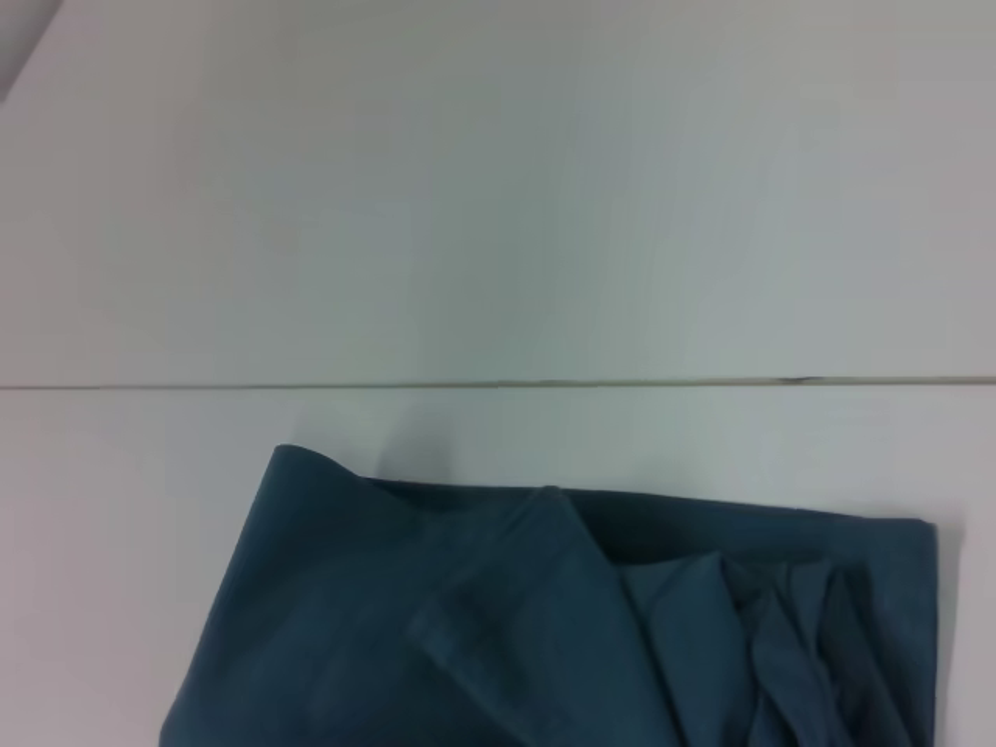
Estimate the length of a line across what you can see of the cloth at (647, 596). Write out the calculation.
Real size ≈ 25.2 cm
Edge pixels: (217, 596), (936, 596)
Size in the image = 936 - 217 = 719 px
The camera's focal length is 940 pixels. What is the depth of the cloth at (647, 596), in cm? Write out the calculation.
Distance = focal length * real size / size in the image = 940 * 25.2 / 719 = 32.9 cm
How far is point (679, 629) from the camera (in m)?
0.298
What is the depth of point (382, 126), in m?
0.585
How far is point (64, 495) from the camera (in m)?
0.531
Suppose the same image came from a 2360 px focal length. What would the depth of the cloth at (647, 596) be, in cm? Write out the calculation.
Distance = focal length * real size / size in the image = 2360 * 25.2 / 719 = 82.7 cm
